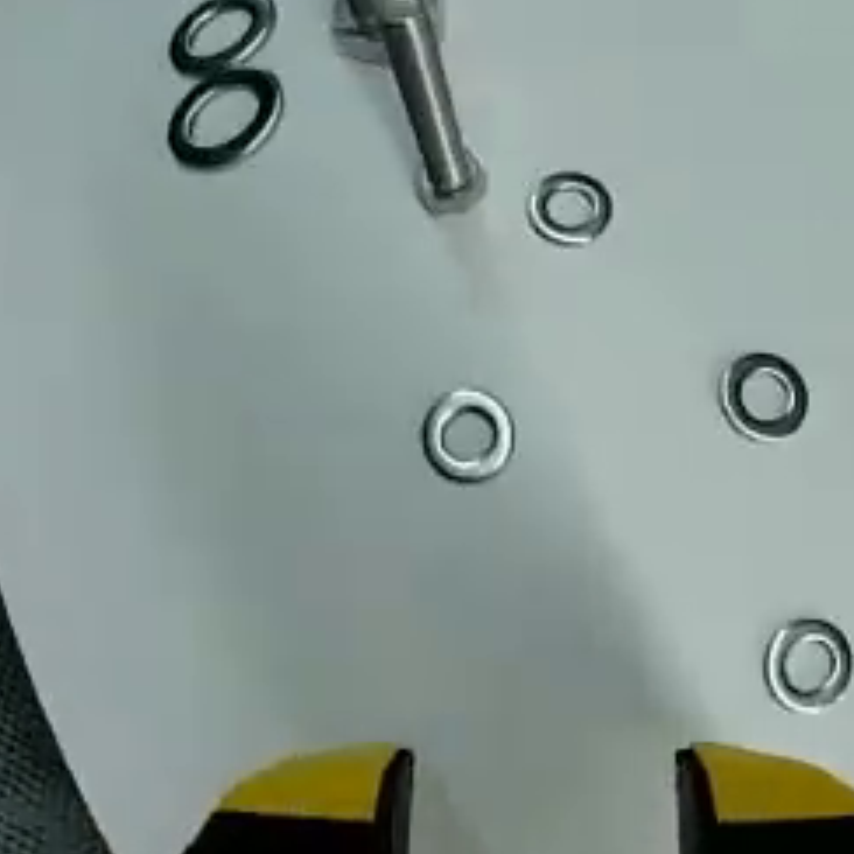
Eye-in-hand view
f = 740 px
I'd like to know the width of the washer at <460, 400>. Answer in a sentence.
The washer at <460, 400> is approximately 19 millimeters in width.
